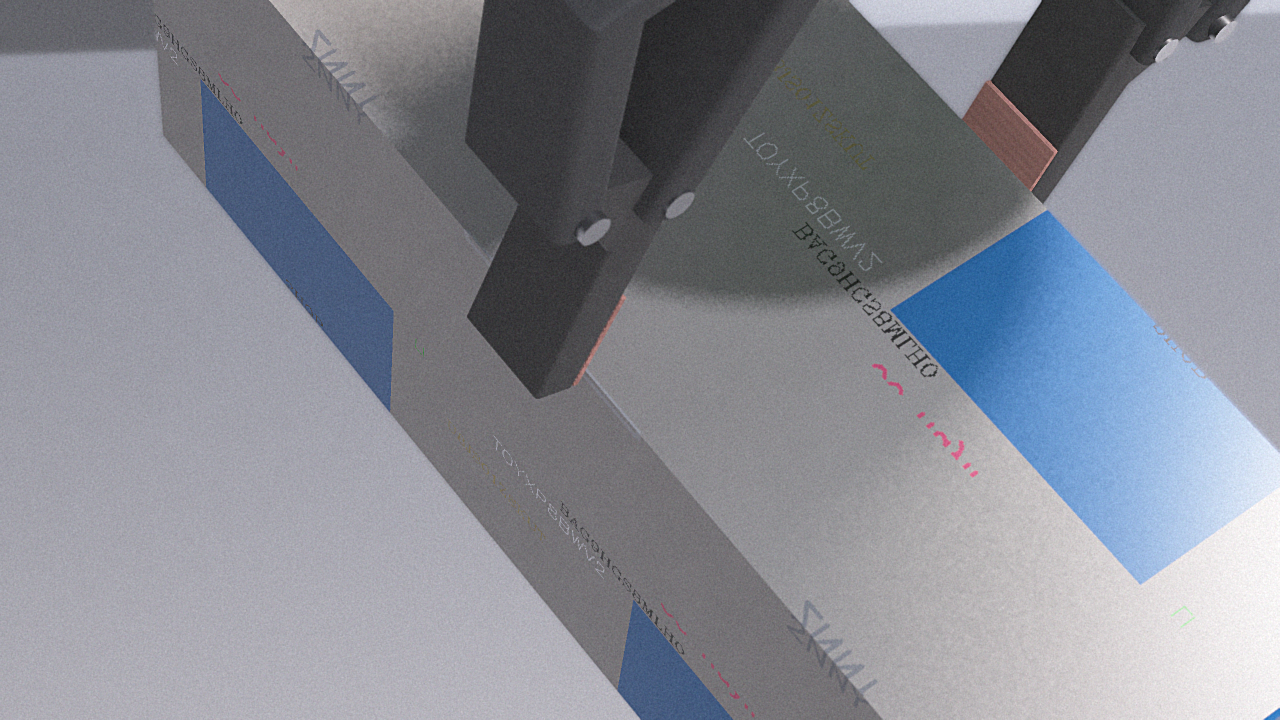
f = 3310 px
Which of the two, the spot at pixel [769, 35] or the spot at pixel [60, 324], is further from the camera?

The spot at pixel [60, 324]

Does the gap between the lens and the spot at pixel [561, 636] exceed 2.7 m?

No

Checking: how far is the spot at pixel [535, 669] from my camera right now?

1.17 m

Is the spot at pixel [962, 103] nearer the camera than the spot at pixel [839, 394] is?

No

